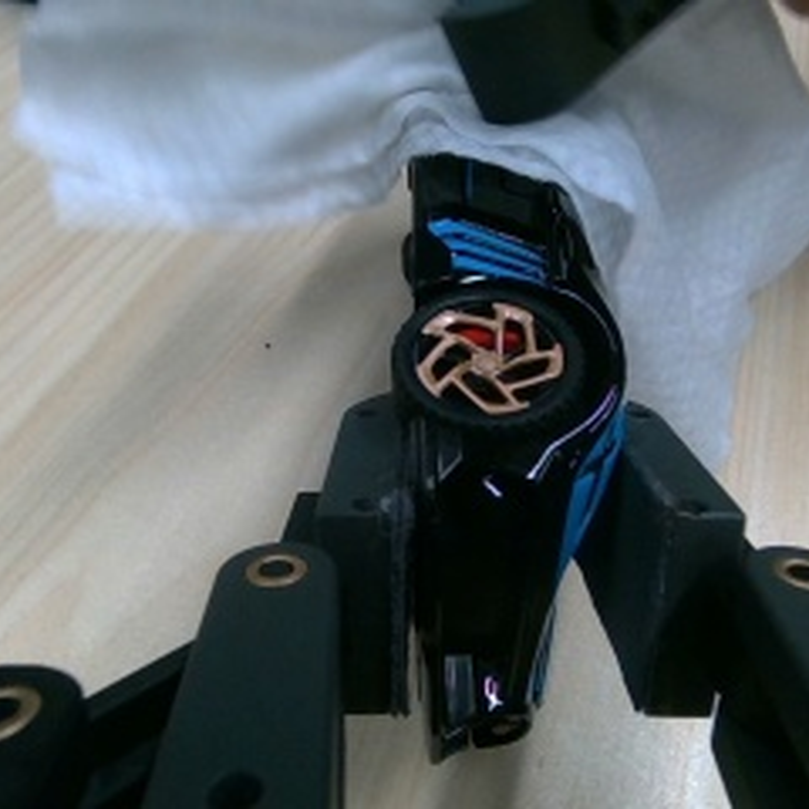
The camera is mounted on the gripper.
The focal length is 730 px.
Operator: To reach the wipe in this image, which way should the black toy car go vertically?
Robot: Up
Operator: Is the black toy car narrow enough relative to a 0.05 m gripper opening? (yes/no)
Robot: Yes
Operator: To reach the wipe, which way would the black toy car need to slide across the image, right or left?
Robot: Left
